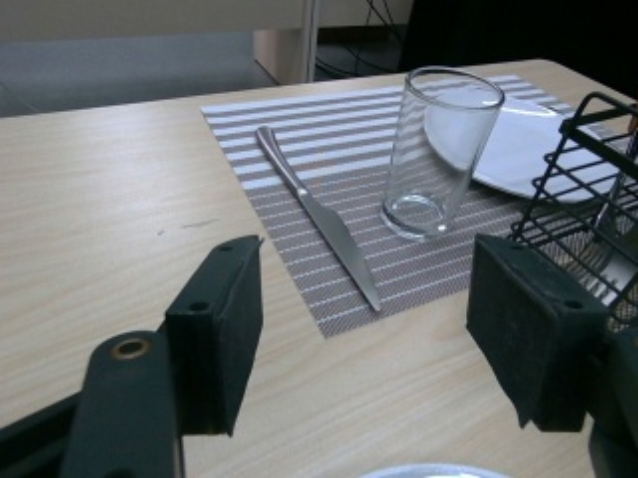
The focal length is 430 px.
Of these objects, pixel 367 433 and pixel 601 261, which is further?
pixel 601 261

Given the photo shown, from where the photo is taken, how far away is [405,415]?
0.22 meters

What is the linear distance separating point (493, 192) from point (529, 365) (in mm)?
332

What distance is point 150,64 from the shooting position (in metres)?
2.09

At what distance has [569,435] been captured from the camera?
8.76 inches

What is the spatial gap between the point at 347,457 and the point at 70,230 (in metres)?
0.24

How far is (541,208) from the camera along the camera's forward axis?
363 mm

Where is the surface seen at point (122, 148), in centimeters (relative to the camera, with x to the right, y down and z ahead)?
(-17.0, -7.9, 37.9)

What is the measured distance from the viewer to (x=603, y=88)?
599 millimetres

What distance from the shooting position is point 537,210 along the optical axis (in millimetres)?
361

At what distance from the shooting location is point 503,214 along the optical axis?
0.36m

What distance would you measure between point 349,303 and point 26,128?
333 mm

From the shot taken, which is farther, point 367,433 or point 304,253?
point 304,253

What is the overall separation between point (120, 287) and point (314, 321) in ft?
0.40

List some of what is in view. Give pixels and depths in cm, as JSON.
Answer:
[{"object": "knife", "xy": [323, 226], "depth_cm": 32.1}]

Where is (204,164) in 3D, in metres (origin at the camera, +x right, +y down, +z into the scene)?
(-0.098, -0.064, 0.373)

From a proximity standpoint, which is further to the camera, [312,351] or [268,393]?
[312,351]

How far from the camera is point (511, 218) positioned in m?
0.35
